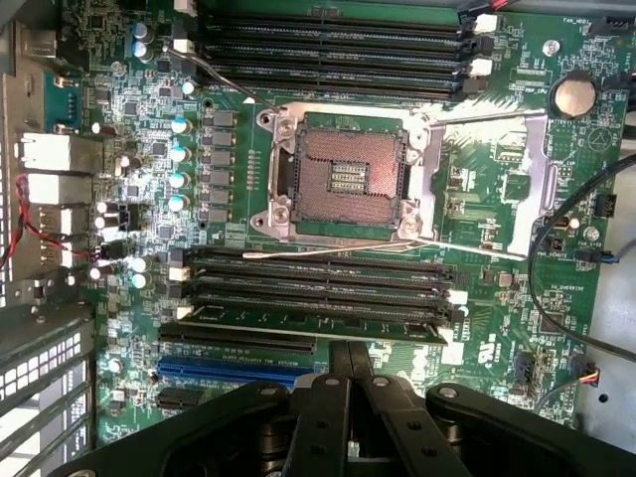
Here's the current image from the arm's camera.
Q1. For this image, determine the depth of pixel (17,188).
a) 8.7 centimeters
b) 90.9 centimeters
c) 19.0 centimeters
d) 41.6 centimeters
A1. c

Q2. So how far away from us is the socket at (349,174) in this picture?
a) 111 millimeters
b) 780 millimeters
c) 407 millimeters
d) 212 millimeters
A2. d

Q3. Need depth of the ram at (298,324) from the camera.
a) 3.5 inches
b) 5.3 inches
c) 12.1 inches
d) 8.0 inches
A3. d

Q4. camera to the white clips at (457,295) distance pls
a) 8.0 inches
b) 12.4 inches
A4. a

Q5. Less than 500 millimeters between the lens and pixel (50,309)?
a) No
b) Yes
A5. b

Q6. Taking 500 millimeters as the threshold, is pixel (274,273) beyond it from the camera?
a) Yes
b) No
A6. b

